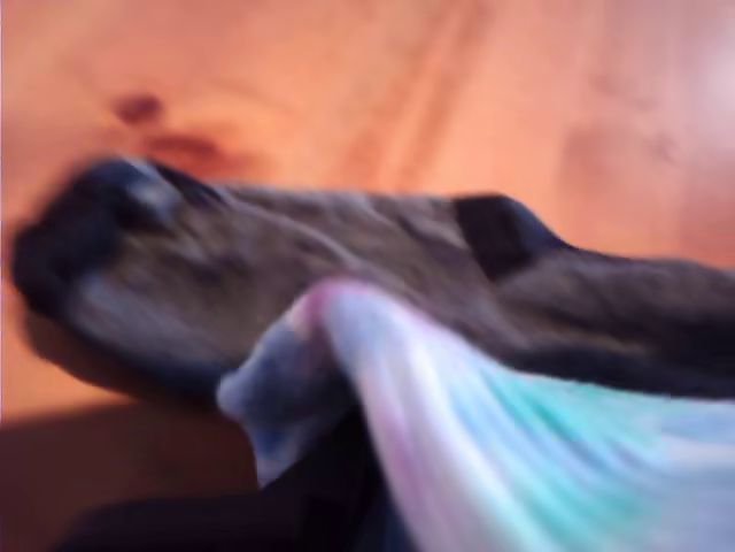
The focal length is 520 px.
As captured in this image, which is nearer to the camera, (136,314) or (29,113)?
(136,314)

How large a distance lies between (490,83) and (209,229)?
0.454ft

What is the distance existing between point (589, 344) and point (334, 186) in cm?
9.8

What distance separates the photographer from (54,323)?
0.14 metres

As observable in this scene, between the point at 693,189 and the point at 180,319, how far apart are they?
0.660 feet

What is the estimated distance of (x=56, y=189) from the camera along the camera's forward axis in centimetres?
16.4

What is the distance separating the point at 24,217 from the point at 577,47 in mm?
237

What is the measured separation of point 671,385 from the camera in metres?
0.15

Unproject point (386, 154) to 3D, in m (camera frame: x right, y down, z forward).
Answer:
(0.002, -0.049, 0.195)

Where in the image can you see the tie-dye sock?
[482, 437]

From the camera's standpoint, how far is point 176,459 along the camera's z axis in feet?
0.43

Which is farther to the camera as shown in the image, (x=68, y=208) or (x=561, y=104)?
(x=561, y=104)

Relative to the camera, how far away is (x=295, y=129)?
7.60 inches

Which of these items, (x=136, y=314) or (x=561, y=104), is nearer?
(x=136, y=314)

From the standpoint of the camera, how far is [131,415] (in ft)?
0.44

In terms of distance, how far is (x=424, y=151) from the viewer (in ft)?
0.65

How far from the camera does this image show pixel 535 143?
21.0cm

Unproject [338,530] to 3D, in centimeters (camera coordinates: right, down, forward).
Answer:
(-0.6, 3.3, 7.0)
